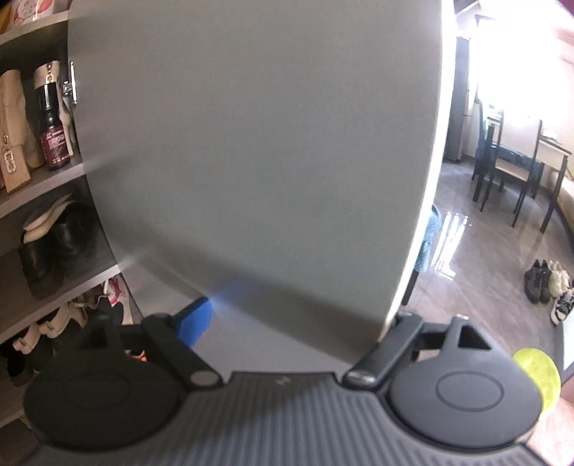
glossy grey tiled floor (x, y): (477, 251)
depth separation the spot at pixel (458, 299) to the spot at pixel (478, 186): 2 ft
